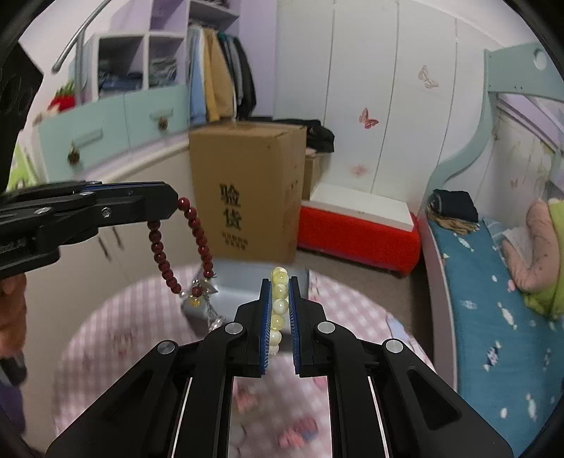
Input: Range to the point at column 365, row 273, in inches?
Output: 52.1 in
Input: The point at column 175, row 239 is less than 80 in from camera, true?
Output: Yes
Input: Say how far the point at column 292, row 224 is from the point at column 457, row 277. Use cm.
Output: 87.3 cm
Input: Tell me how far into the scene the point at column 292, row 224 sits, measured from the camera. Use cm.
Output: 113.4 cm
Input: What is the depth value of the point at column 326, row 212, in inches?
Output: 48.5 in
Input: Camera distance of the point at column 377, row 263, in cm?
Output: 126.6 cm
